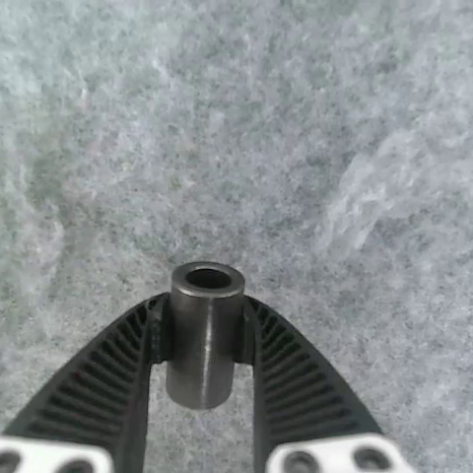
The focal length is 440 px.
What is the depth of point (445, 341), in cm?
13.5
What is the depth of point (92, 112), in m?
0.13
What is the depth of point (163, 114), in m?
0.13
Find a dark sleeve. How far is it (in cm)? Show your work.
Position in the image: (205, 345)
Edges: (203, 409), (208, 263)
Size in the image = sqrt((208 - 203)^2 + (409 - 263)^2) = 146 px
Physical size ≈ 3.9 cm
Depth = focal length * physical size / size in the image = 440 * 3.9 / 146 = 11.8 cm
